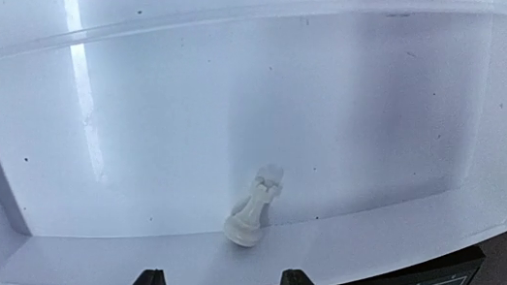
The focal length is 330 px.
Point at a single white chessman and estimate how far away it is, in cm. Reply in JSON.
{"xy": [253, 206], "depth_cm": 14.5}
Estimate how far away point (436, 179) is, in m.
0.145
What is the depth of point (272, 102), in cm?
12.7
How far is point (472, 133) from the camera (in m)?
0.136
